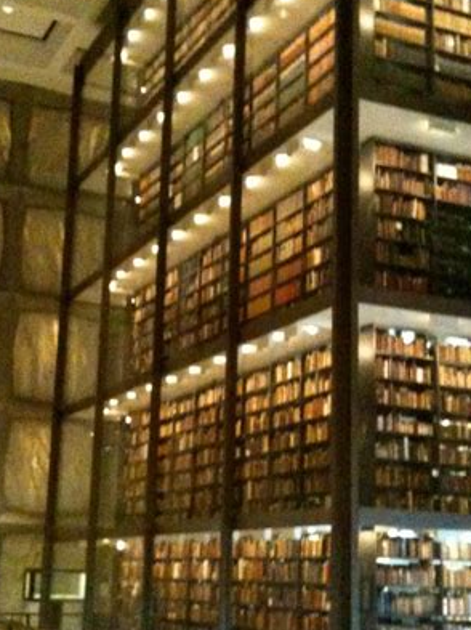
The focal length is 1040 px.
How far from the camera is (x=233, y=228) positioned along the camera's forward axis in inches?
411

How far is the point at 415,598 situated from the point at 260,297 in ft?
11.0

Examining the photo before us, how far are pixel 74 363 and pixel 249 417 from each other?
650 cm

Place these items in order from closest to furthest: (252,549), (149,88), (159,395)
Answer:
(252,549)
(159,395)
(149,88)

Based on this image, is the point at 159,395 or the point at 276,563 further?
the point at 159,395

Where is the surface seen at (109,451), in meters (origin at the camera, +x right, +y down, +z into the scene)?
(-1.74, 1.88, 14.37)

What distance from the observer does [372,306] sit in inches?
338

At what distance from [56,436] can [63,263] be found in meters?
2.85

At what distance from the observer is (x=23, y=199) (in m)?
17.4

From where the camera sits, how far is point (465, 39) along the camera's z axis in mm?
9768

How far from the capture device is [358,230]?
860 cm

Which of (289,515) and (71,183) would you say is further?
(71,183)

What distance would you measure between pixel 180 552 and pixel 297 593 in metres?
2.99

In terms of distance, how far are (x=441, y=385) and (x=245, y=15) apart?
174 inches

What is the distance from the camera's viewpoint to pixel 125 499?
541 inches

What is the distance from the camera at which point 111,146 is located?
1510cm

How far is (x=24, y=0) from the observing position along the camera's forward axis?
605 inches

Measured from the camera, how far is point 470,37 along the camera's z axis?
978 cm

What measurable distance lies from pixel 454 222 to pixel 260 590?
3944mm

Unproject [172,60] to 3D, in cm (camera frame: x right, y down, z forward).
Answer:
(-79, -318, 1307)

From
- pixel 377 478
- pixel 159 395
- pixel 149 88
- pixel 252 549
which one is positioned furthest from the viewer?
pixel 149 88

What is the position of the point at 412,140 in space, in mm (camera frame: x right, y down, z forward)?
(1611, -1589, 9519)

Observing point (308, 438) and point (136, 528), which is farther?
point (136, 528)
